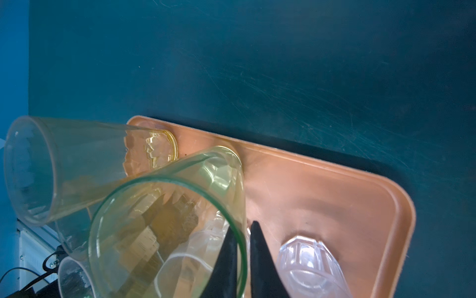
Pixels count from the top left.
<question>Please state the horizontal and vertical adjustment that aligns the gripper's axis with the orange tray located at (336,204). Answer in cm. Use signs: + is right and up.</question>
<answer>[10.6, -5.5]</answer>
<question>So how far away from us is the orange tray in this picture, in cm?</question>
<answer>18.1</answer>
